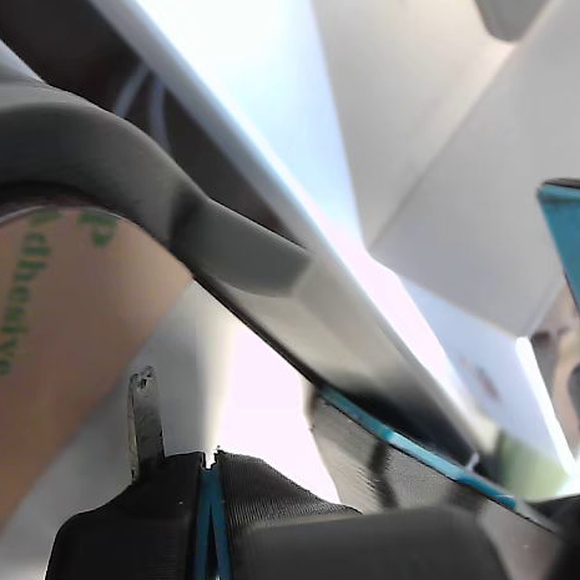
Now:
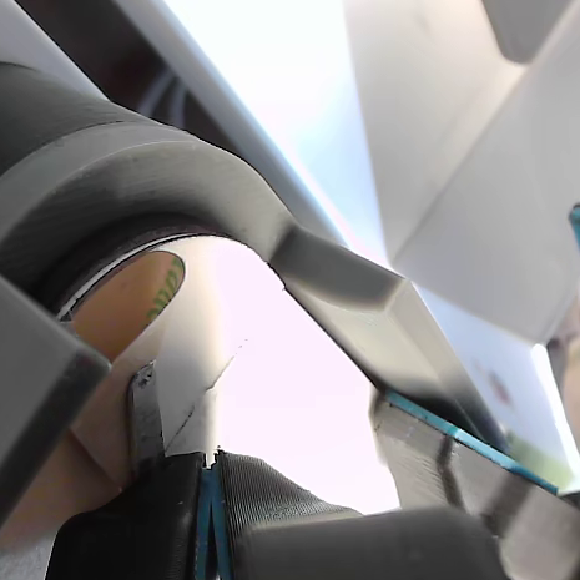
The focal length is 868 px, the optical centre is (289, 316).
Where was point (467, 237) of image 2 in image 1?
[448, 223]
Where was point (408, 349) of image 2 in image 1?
[332, 341]
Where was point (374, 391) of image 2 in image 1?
[310, 386]
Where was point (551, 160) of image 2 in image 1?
[540, 142]
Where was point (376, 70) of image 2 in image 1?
[348, 45]
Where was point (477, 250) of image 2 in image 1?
[459, 236]
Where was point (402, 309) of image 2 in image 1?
[317, 295]
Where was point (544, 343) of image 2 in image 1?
[528, 337]
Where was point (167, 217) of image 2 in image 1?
[37, 187]
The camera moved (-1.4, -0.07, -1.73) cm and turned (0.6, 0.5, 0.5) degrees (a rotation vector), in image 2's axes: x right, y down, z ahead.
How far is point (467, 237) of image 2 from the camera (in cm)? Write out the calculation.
Same point in image 1: (448, 223)
Lens distortion: small
Without the rotation = (448, 223) rotated by (-0.6, -0.5, -0.5) degrees = (439, 231)
Parallax in x = 439 - 467 = -28 px
Pixels from centre = 439 - 289 = 150 px
Depth = (focal length * move right - pixels from centre * move ahead) / parallax = (868 * (-1.4) - 150 * (-1.73)) / (-28) = (-1215.2 - (-259.5)) / (-28) = -955.7 / (-28) = 34.1 cm
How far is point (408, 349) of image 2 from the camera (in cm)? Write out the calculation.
Same point in image 1: (332, 341)
Lens distortion: small
Without the rotation = (332, 341) rotated by (-0.6, -0.5, -0.5) degrees = (325, 350)
Parallax in x = 325 - 408 = -83 px
Pixels from centre = 325 - 289 = 36 px
Depth = (focal length * move right - pixels from centre * move ahead) / parallax = (868 * (-1.4) - 36 * (-1.73)) / (-83) = (-1215.2 - (-62.28)) / (-83) = -1152.92 / (-83) = 13.9 cm
